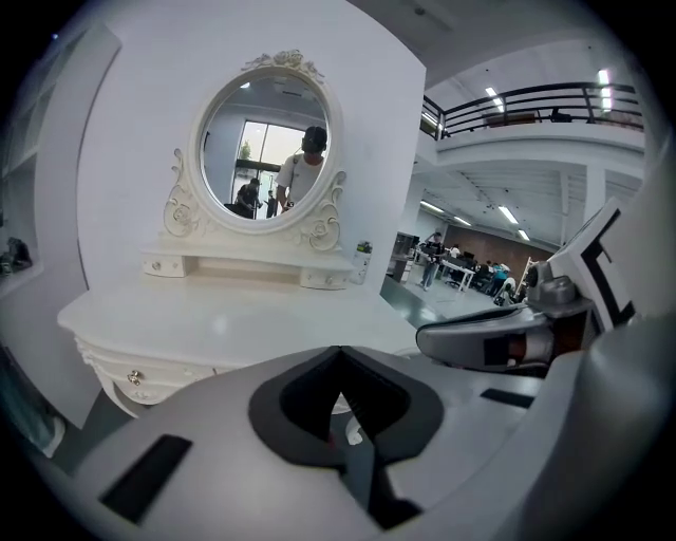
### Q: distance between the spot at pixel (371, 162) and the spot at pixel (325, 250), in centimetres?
40.9

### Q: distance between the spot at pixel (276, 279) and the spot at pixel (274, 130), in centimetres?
54.3

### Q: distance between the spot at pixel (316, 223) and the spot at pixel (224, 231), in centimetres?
32.4

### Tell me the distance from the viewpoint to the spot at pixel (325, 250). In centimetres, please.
60.7

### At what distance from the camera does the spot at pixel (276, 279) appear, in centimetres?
53.2

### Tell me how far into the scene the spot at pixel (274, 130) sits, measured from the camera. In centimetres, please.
44.0

